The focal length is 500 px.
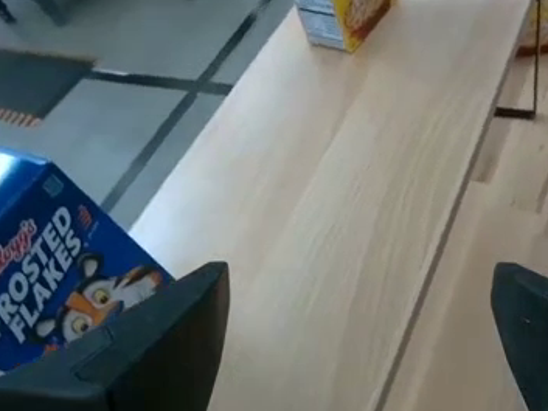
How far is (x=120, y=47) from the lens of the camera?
2743mm

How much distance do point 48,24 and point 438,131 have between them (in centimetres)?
350.6

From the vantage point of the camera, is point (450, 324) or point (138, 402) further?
point (450, 324)

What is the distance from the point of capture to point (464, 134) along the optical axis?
0.29 m

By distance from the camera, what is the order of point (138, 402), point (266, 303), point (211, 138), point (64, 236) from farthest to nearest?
point (211, 138), point (266, 303), point (64, 236), point (138, 402)

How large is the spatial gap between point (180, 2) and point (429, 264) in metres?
2.89

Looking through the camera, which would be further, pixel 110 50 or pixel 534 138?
pixel 110 50

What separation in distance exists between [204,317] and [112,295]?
161 mm

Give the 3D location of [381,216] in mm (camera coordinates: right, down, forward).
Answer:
(60, 6, 275)

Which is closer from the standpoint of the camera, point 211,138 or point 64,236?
point 64,236

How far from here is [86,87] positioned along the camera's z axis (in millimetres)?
2607

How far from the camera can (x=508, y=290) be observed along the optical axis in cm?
9.5

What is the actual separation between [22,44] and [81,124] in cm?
121.8

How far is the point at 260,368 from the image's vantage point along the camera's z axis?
0.812ft

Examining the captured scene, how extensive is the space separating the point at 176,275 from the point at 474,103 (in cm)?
20.8

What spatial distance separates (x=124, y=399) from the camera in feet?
0.21

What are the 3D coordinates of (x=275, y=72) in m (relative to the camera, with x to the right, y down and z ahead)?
(0.002, -0.103, 0.389)

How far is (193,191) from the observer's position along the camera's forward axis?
0.34 metres

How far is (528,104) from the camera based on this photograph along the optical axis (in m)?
0.47

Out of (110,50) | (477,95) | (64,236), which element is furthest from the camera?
(110,50)

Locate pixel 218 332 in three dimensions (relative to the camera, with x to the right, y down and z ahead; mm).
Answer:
(-11, 25, 99)

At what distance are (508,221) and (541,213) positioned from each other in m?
0.03

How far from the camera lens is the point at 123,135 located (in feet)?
7.32
